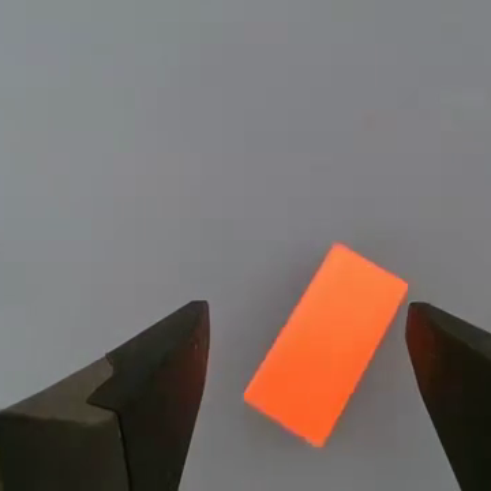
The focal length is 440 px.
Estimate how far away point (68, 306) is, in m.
0.166
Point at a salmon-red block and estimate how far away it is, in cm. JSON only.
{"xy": [323, 345], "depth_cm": 14.4}
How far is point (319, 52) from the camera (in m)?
0.191
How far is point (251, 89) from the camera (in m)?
0.188
